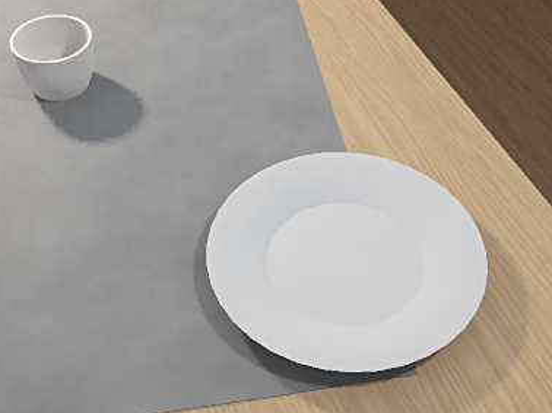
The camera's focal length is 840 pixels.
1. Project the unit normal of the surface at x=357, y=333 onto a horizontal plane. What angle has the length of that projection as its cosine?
68°
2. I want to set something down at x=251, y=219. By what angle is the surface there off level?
16°
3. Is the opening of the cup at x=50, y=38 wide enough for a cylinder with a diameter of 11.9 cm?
no
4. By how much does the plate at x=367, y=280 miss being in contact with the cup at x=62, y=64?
17.9 cm
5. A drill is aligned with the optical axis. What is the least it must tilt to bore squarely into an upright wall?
48°
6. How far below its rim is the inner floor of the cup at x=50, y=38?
4.2 cm
